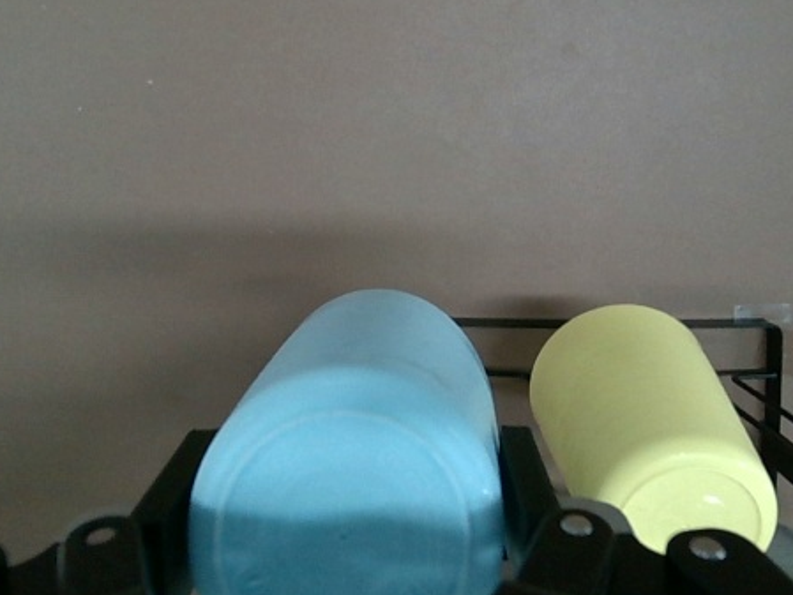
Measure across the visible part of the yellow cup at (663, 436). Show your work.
Real size ~ 6.3 cm
Edges: (566, 486), (729, 403)
Size in pixels = sqrt((729 - 566)**2 + (486 - 403)**2) = 183 px
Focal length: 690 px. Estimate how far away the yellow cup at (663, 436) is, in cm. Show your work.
Distance from the camera = focal length * real size / size in pixels = 690 * 6.3 / 183 = 23.8 cm
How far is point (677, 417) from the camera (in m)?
0.215
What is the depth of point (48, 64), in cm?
35.8
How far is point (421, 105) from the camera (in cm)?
35.9
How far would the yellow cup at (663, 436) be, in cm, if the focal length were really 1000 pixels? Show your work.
Distance from the camera = focal length * real size / size in pixels = 1000 * 6.3 / 183 = 34.4 cm
